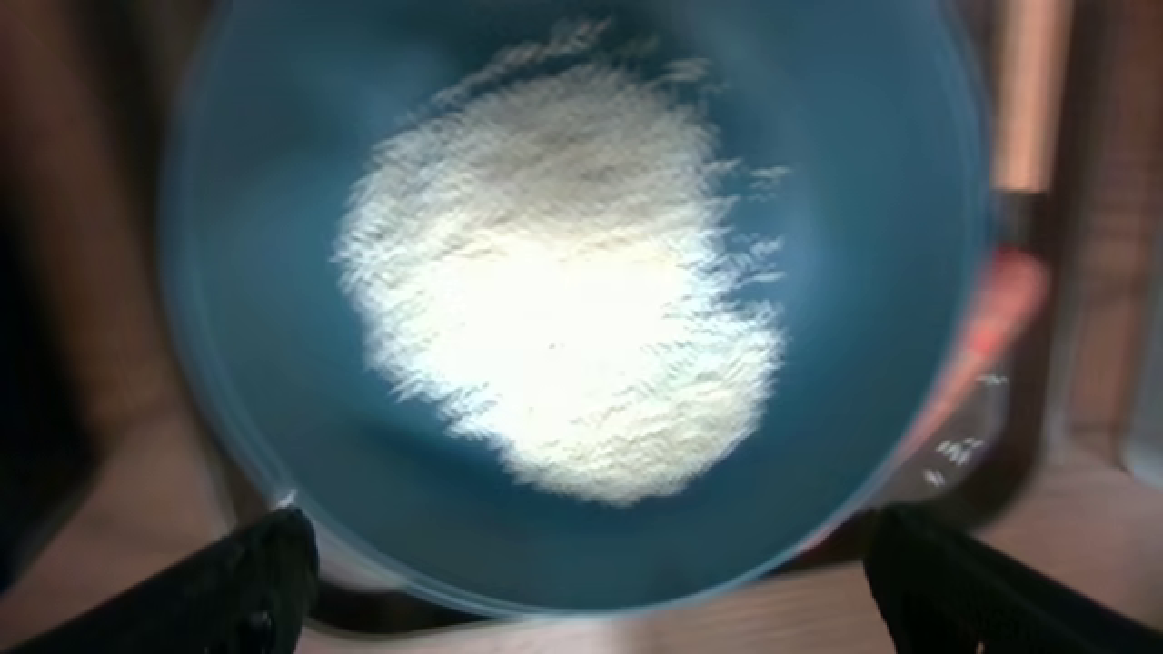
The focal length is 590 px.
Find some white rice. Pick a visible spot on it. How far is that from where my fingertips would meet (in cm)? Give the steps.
Where the fingertips would meet: pixel (579, 537), depth ≈ 9.5 cm
White rice: pixel (542, 275), depth ≈ 18.4 cm
Ahead = object depth - fingertip depth = 18.4 - 9.5 = 8.9 cm
Right of the fingertips ≈ -1.2 cm
Down from the fingertips ≈ -5.0 cm
Distance = sqrt(ahead^2 + right^2 + down^2) = sqrt(8.9^2 + (-1.2)^2 + (-5.0)^2) = 10.3 cm
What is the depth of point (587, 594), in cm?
17.6
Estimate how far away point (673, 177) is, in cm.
18.2
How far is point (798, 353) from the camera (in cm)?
19.7
